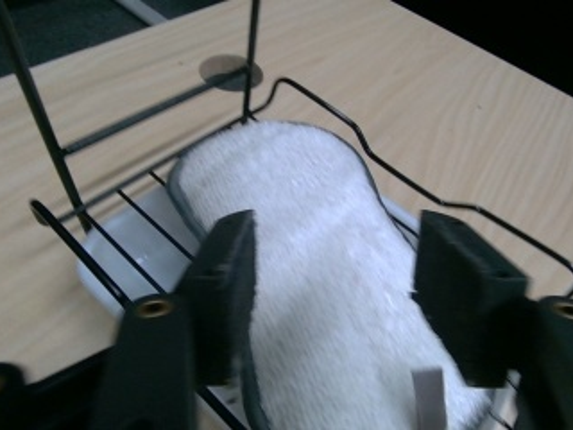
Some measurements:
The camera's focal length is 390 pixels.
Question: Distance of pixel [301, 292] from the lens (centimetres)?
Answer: 15 centimetres

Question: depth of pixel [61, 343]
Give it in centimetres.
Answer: 17 centimetres

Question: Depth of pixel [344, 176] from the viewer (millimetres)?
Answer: 187 millimetres

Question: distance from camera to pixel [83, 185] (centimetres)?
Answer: 22 centimetres

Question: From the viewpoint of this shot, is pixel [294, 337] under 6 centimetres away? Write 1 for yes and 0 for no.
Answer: 0

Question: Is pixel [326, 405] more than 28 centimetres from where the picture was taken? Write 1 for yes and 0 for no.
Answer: 0

